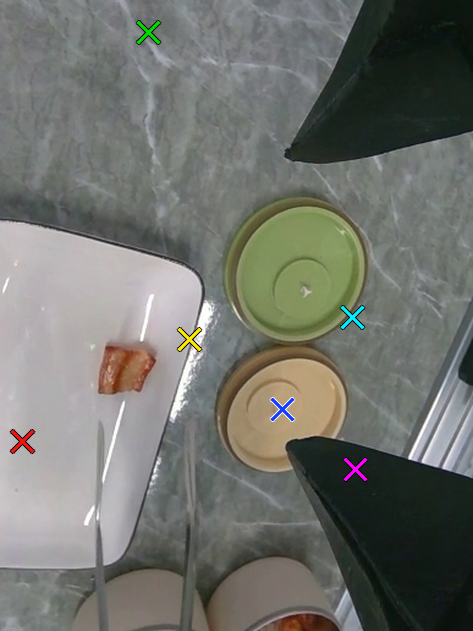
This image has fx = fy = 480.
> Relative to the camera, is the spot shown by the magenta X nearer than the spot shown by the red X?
Yes
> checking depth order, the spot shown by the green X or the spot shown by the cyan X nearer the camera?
The spot shown by the green X
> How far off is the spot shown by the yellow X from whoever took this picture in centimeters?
Approx. 33.7 cm
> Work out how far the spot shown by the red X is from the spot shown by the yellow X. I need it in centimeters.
Approx. 14.3 cm
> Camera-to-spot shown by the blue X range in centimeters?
Approx. 40.3 cm
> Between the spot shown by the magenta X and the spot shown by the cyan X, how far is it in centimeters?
Approx. 29.0 cm
